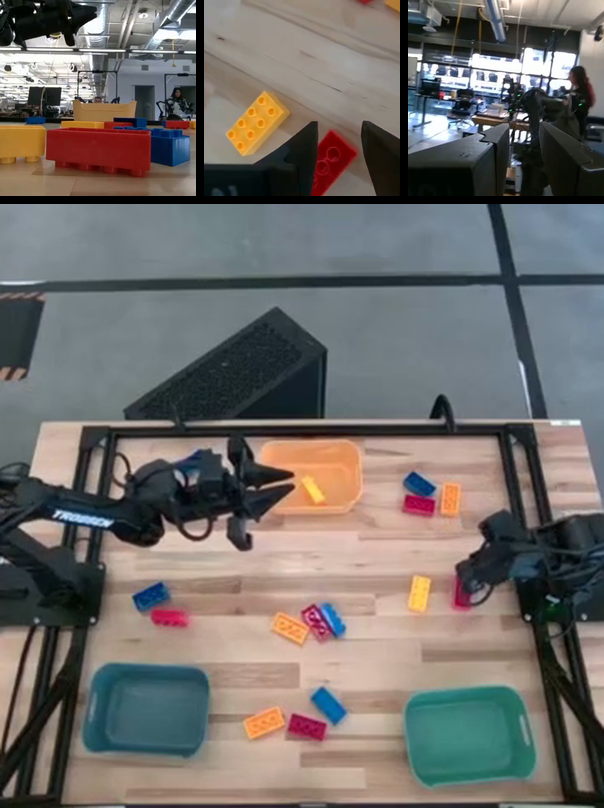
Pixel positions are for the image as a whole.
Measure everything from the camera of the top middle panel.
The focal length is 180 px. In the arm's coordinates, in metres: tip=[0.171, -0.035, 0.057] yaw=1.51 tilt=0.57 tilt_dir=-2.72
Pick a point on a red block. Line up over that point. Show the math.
Red block: pixel (330, 159)
Spot straight below the gripper: (354, 126)
Offset right in the picture ≈ -0.019 m
Offset up in the picture ≈ -0.029 m
Picture right, in the arm's axes = (cos(yaw), sin(yaw)) = (cos(1.51), sin(1.51)) = (0.061, 0.998)
Picture up, in the arm's axes = (-sin(yaw), cos(yaw)) = (-0.998, 0.061)
Move = offset right × picture right + offset up × picture up = -0.019 × (0.061, 0.998) + (-0.029) × (-0.998, 0.061) = (0.028, -0.021) m
Goal = tip + move = (0.171, -0.035) + (0.028, -0.021) = (0.199, -0.056) m
Distance to move = √(0.028² + (-0.021)²) = 0.035 m
Already lined up (within 0.02 m)? 0.035 ≥ 0.02, so no
